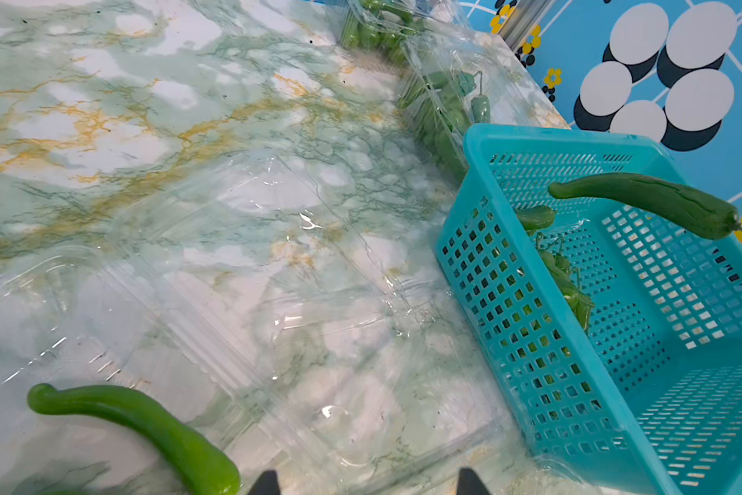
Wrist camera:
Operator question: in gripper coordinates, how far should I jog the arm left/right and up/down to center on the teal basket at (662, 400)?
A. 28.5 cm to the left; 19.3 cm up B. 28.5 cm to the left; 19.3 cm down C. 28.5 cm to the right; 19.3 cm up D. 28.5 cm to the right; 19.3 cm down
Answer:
D. 28.5 cm to the right; 19.3 cm down
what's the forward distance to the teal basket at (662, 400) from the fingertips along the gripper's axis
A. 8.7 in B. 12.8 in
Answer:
A. 8.7 in
